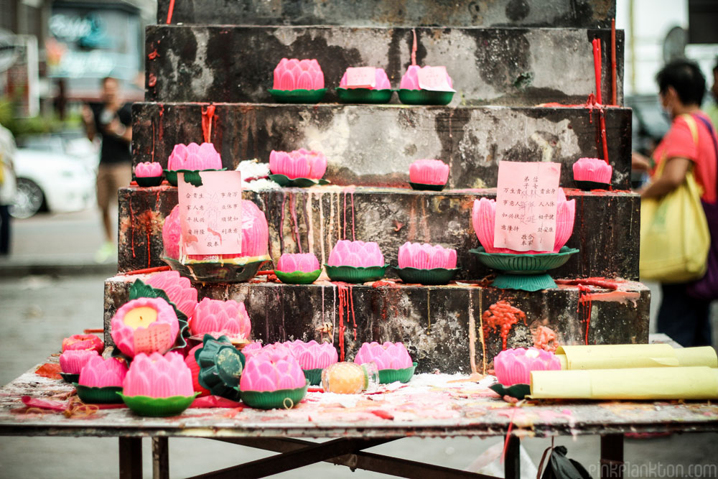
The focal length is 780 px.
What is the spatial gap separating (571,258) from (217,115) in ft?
5.02

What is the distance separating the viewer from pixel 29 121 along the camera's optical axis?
19922mm

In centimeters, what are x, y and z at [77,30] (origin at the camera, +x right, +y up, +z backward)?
(-1007, 746, -2794)

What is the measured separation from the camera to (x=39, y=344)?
246 inches

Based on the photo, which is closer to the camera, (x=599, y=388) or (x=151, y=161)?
(x=599, y=388)

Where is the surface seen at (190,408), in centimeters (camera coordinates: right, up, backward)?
(-48, -48, -222)

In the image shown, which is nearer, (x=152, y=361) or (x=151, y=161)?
(x=152, y=361)

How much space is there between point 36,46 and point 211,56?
77.6 feet

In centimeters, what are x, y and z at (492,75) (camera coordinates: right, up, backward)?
(58, 71, -340)

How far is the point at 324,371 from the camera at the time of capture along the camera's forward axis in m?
2.45

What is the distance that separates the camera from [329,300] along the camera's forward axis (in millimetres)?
2783

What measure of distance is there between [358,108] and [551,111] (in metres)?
0.78

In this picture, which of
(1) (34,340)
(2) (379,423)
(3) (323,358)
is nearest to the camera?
(2) (379,423)

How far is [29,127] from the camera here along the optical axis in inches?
771

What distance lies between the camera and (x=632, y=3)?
59.5 ft

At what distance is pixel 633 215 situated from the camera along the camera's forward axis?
9.93 feet

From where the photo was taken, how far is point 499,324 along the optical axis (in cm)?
277

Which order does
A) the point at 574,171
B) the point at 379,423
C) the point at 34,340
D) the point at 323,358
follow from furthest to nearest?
1. the point at 34,340
2. the point at 574,171
3. the point at 323,358
4. the point at 379,423

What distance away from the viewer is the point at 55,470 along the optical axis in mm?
4090

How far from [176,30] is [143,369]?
5.88ft

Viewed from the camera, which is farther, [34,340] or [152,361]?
[34,340]

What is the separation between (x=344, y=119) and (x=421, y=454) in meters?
2.05

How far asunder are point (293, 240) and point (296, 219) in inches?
3.3
